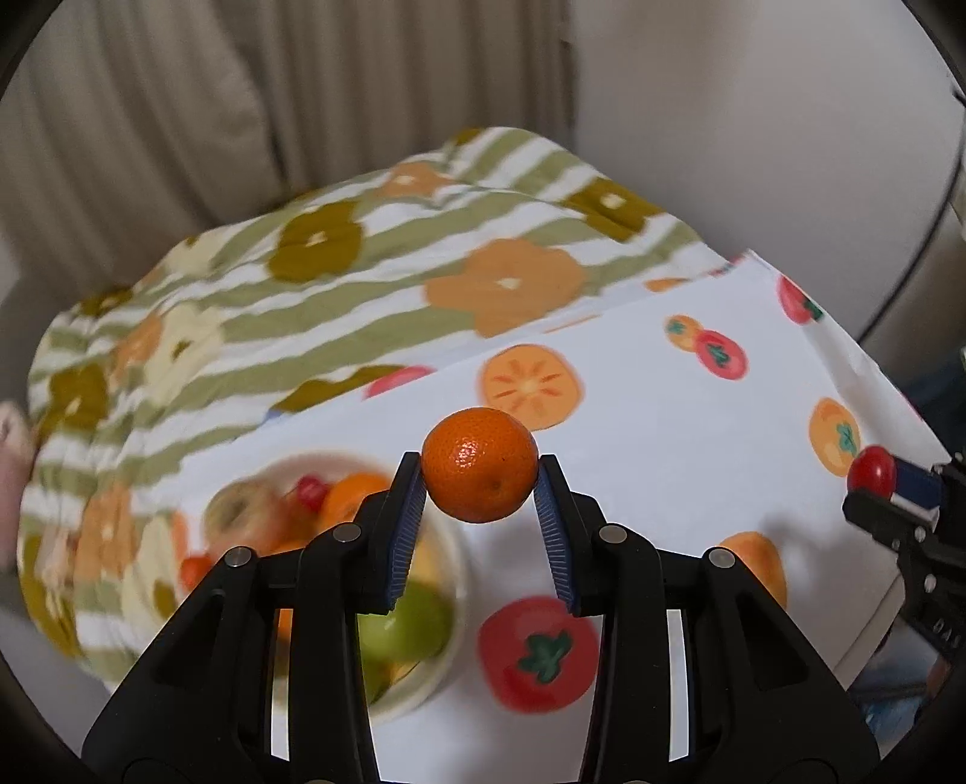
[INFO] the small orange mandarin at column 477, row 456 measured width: 0.035m
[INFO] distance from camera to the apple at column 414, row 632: 0.158m
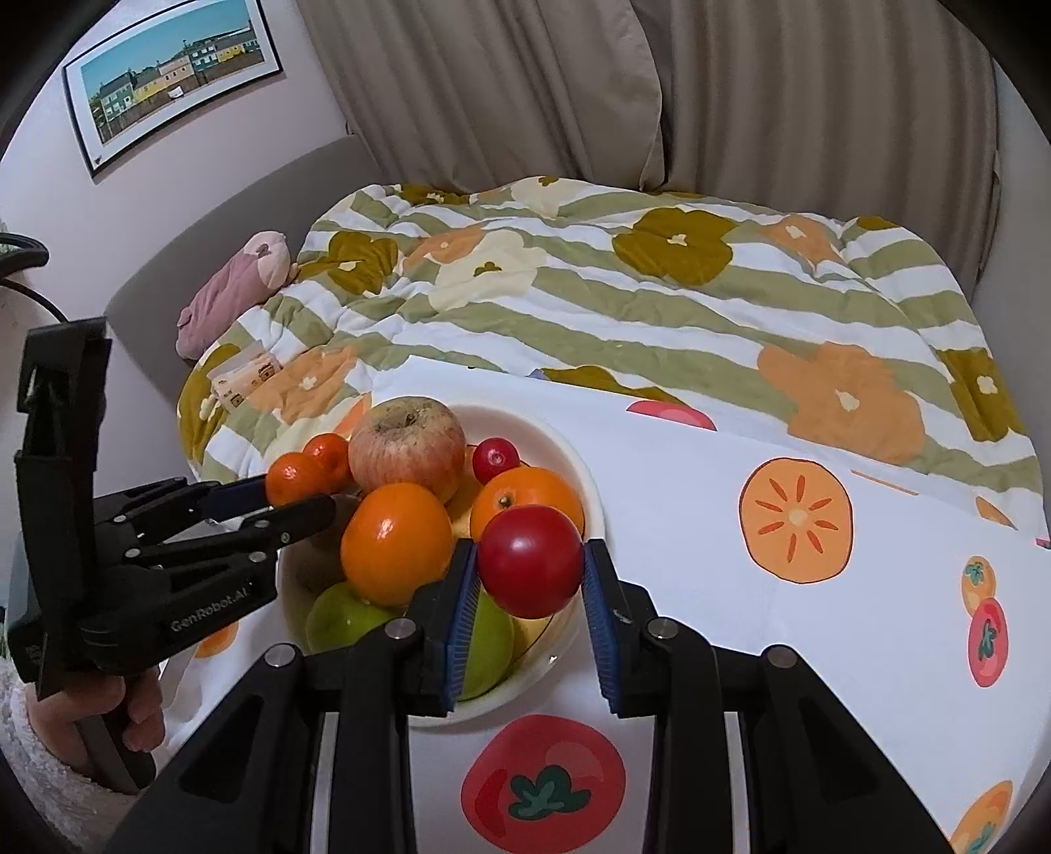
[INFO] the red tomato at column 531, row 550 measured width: 0.031m
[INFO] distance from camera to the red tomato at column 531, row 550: 0.110m
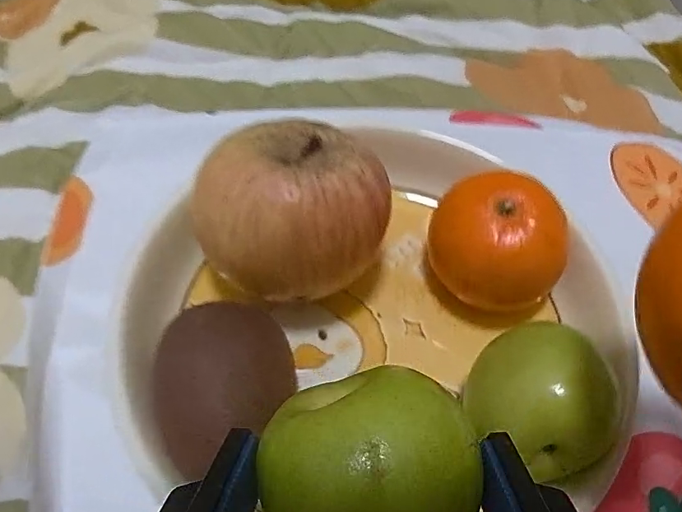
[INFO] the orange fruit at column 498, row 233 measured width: 0.057m
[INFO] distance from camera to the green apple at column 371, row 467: 0.095m
